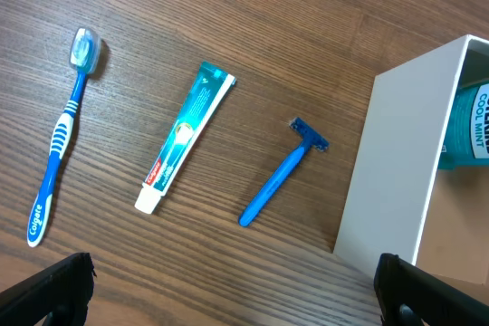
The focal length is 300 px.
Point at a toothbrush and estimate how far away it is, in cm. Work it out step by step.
Pixel: (85, 49)
Edge pixels: (37, 244), (90, 29)
Span in the image = √((90 − 37)² + (244 − 29)²) = 221 px
Physical span ≈ 18.4 cm
Depth = focal length × physical span / span in the image = 300 × 18.4 / 221 = 25.0 cm
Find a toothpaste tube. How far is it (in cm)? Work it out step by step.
Pixel: (214, 81)
Edge pixels: (148, 213), (219, 69)
Span in the image = √((219 − 148)² + (213 − 69)²) = 161 px
Physical span ≈ 14.1 cm
Depth = focal length × physical span / span in the image = 300 × 14.1 / 161 = 26.3 cm
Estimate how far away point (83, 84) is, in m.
0.25
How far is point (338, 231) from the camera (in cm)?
28.9
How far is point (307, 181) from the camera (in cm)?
28.5
